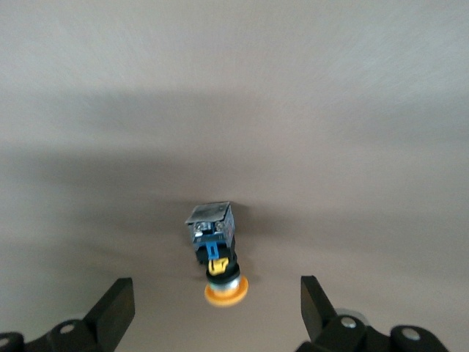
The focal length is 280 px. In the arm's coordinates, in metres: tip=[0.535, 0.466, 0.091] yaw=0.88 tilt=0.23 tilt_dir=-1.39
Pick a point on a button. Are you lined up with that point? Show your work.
Button: at (217, 253)
Going straight down, the gripper lands at: (239, 213)
Offset right in the image ≈ -0.011 m
Offset up in the image ≈ -0.014 m
Image right, in the arm's axes = (cos(yaw), sin(yaw)) = (cos(0.88), sin(0.88)) = (0.637, 0.771)
Image up, in the arm's axes = (-sin(yaw), cos(yaw)) = (-0.771, 0.637)
Move = offset right * image right + offset up * image up = -0.011 * (0.637, 0.771) + (-0.014) * (-0.771, 0.637) = (0.004, -0.017) m
Goal = tip + move = (0.535, 0.466) + (0.004, -0.017) = (0.539, 0.449) m
Distance to move = sqrt(0.004^2 + (-0.017)^2) = 0.017 m
Lined up (within 0.02 m)? 0.017 < 0.02, so yes
